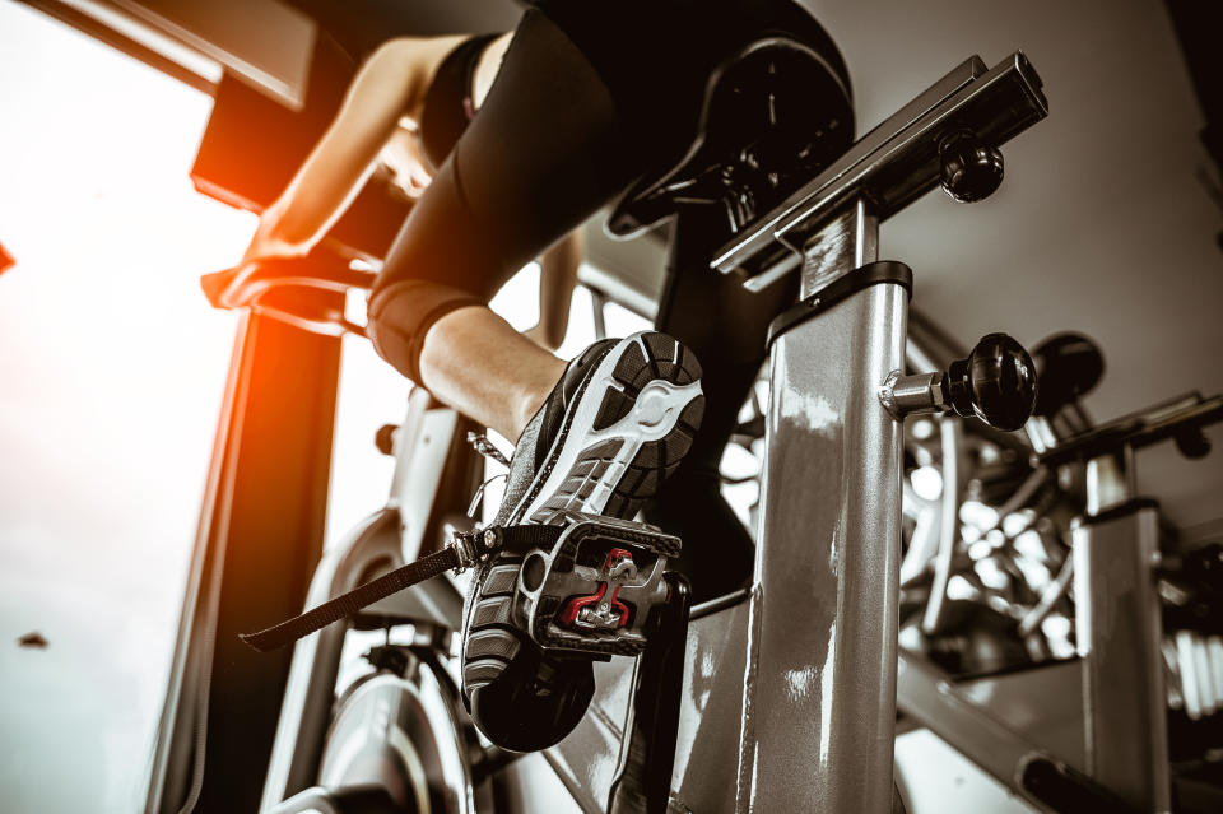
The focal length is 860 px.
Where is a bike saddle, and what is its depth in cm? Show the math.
Position in the image: (749, 136)
Opposite edges: (614, 236), (838, 68)
Span in the image = √((838 − 614)² + (236 − 68)²) = 280 px
Physical span ≈ 21.1 cm
Depth = focal length × physical span ÷ span in the image = 860 × 21.1 ÷ 280 = 64.8 cm
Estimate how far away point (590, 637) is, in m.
0.476
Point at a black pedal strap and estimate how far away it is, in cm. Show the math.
Position in the image: (404, 580)
Opposite edges: (246, 643), (562, 526)
Span in the image = √((562 − 246)² + (643 − 526)²) = 337 px
Physical span ≈ 19.3 cm
Depth = focal length × physical span ÷ span in the image = 860 × 19.3 ÷ 337 = 49.3 cm
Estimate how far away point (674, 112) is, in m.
0.653
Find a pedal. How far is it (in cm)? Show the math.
Position in the image: (594, 585)
Opposite edges: (524, 628), (675, 536)
Span in the image = √((675 − 524)² + (628 − 536)²) = 177 px
Physical span ≈ 9.8 cm
Depth = focal length × physical span ÷ span in the image = 860 × 9.8 ÷ 177 = 47.6 cm
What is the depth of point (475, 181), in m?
0.680
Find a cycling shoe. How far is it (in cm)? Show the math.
Position in the image: (558, 482)
Opposite edges: (489, 738), (650, 333)
Span in the image = √((650 − 489)² + (738 − 333)²) = 436 px
Physical span ≈ 26.4 cm
Depth = focal length × physical span ÷ span in the image = 860 × 26.4 ÷ 436 = 52.1 cm
